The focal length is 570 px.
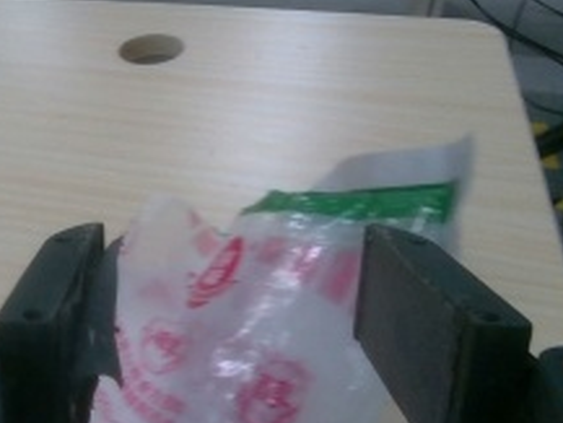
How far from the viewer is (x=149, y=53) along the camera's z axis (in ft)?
1.394

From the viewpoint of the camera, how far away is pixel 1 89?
14.83 inches

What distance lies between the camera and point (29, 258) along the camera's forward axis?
0.855ft

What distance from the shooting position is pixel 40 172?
12.21 inches

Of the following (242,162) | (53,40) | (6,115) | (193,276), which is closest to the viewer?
(193,276)

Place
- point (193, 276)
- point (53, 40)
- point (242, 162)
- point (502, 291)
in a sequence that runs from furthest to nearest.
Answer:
point (53, 40) → point (242, 162) → point (502, 291) → point (193, 276)

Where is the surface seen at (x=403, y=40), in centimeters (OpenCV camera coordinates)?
(8.9, -12.9, 44.9)

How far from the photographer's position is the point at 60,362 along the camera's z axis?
0.068 metres

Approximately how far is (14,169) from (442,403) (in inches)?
11.71

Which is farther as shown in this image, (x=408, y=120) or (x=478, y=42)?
(x=478, y=42)

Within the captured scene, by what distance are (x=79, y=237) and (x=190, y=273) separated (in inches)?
3.19

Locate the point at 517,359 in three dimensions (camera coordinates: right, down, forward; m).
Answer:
(0.028, 0.018, 0.074)

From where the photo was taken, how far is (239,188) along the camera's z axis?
309 millimetres

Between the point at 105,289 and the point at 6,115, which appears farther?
the point at 6,115

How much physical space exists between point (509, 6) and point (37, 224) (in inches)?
69.70

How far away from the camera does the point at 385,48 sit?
43.9 centimetres

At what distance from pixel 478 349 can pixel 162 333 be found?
10.5 centimetres

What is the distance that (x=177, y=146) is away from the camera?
13.19 inches

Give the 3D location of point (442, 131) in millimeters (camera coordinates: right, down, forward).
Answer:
(93, -47, 357)

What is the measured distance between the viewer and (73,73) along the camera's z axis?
0.397m

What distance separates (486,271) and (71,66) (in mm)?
312

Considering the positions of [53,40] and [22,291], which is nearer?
[22,291]

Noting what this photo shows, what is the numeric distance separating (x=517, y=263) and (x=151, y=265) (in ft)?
0.598
